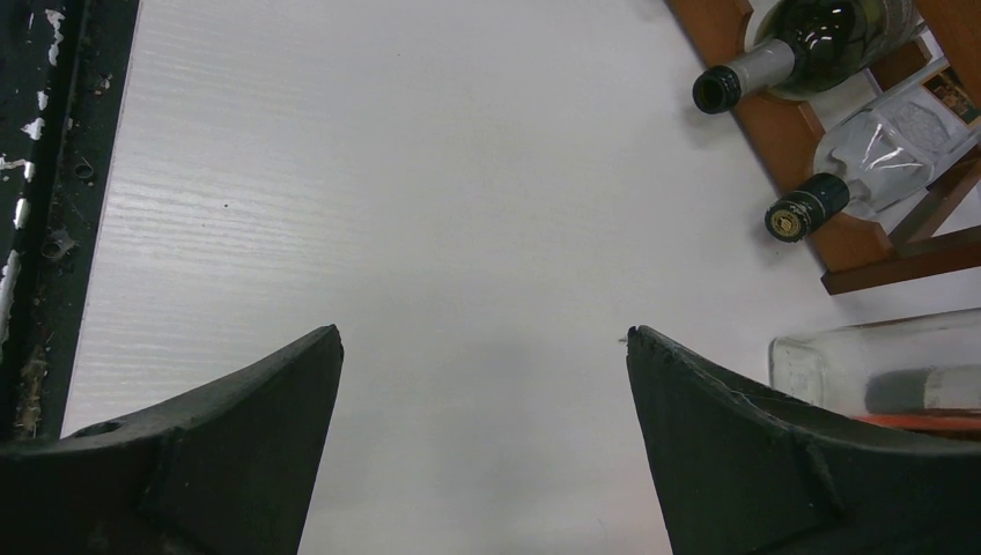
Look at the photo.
the black cap near (805, 208) tip-to-tip length - 6 cm.
the black cap near (805, 208) z distance from camera - 30 cm.
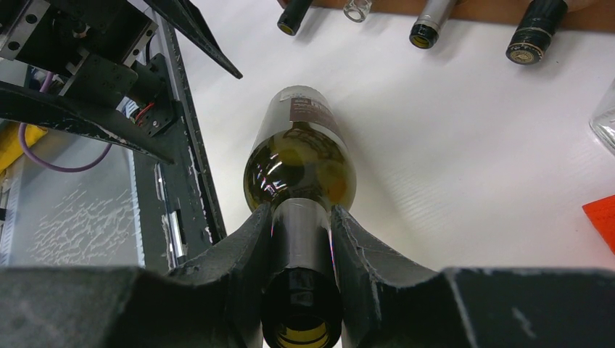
the wine bottle near (530, 54) z distance from camera - 26 cm.
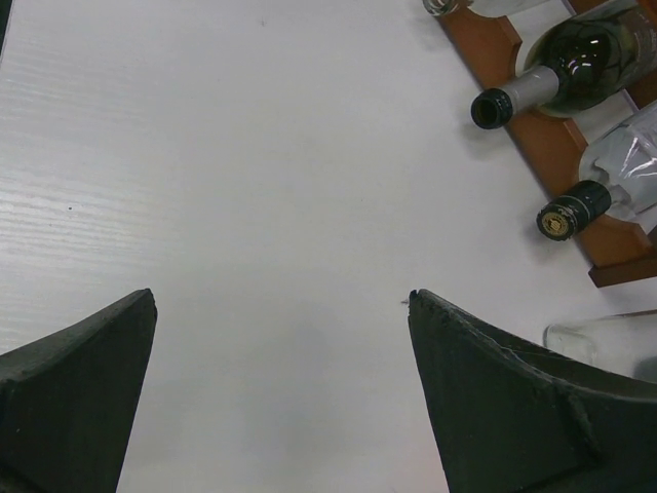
the bottle near (603, 48) z distance from camera - 33 cm.
